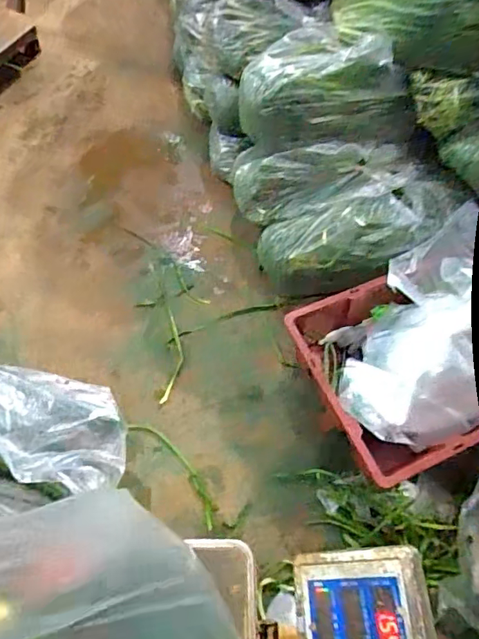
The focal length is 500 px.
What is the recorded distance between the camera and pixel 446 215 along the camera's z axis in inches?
40.31

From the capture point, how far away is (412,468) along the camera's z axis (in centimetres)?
84.3

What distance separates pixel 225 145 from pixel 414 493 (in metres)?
0.880

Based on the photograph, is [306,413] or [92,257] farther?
[92,257]

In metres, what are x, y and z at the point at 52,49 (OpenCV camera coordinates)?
(-0.561, -0.809, 1.512)

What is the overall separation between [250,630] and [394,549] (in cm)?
33.9

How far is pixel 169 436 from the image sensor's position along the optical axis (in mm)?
969

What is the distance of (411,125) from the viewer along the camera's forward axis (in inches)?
42.18

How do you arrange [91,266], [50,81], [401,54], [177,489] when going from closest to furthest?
[177,489] < [401,54] < [91,266] < [50,81]

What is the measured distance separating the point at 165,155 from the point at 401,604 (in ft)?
3.727

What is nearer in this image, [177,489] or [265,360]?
[177,489]

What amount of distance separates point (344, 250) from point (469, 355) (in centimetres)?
31.5

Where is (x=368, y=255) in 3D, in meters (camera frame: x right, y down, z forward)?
(0.264, -0.131, 1.031)

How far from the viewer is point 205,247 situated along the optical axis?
1191 mm

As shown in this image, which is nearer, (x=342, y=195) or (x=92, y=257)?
(x=342, y=195)

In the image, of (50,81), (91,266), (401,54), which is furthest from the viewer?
(50,81)

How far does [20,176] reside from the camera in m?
1.247

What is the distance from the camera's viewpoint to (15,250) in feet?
3.789

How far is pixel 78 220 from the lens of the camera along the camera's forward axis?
3.969ft

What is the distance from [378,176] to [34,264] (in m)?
0.777

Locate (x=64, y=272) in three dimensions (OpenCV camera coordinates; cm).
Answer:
(-39.7, -10.8, 114.5)

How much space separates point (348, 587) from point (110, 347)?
2.194ft

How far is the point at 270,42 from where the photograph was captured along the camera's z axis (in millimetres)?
1097
